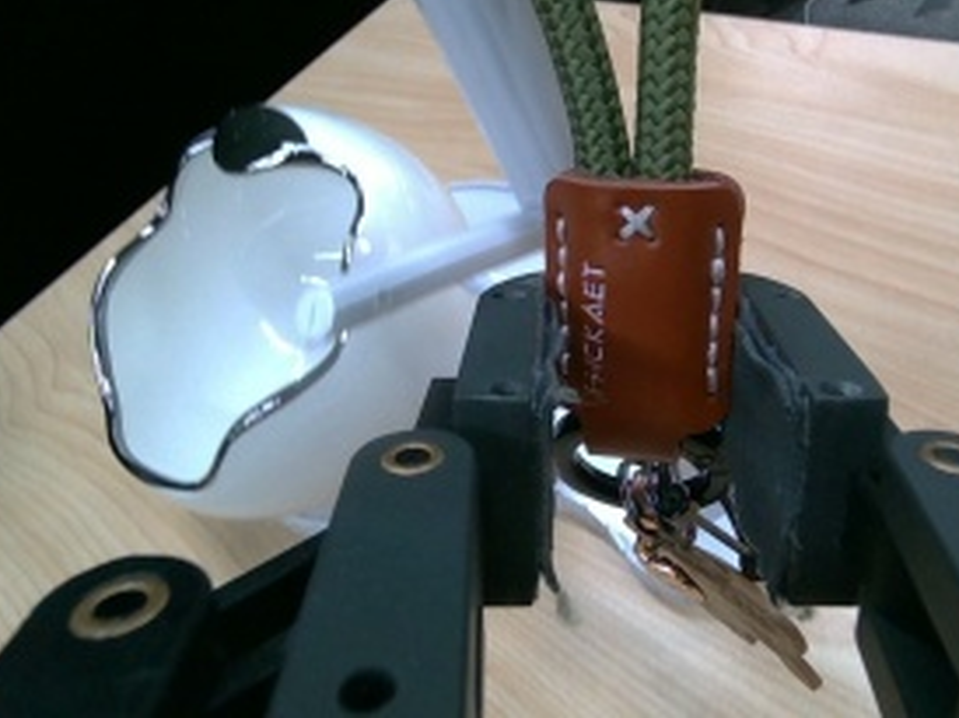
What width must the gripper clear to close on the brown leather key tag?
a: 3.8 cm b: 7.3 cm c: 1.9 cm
c
